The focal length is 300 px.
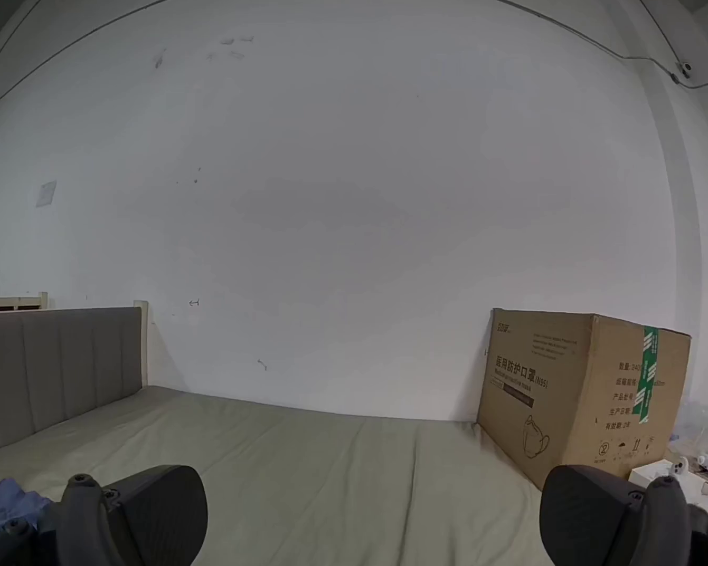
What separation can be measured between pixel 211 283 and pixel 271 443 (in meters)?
0.708

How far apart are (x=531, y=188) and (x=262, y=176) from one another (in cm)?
117.5

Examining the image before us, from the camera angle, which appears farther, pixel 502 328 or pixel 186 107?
pixel 186 107

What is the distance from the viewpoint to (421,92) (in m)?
1.222

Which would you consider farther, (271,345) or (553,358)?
(271,345)

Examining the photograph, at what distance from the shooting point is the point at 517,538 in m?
0.386

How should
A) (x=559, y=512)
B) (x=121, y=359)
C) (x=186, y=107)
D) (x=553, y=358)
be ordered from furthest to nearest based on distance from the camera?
(x=186, y=107) → (x=121, y=359) → (x=553, y=358) → (x=559, y=512)

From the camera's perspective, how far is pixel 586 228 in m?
1.141

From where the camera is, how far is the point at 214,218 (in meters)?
1.194

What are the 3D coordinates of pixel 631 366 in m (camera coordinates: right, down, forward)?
(0.731, 0.187, 0.541)

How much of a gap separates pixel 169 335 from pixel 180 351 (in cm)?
8.7

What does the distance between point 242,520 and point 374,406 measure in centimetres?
77.0

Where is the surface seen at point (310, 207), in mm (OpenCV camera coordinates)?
(-177, -308, 1193)

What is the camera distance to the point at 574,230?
114.7cm

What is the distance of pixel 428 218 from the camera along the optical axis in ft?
3.879

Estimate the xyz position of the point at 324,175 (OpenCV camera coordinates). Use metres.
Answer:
(-0.122, -0.446, 1.201)

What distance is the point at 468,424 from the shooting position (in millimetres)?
1068

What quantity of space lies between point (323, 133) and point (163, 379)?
1290mm

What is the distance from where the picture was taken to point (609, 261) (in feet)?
3.679

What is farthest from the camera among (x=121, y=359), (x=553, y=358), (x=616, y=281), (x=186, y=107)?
(x=186, y=107)

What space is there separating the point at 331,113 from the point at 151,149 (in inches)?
36.06

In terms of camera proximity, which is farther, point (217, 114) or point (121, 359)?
point (217, 114)

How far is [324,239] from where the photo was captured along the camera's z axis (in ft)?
3.882
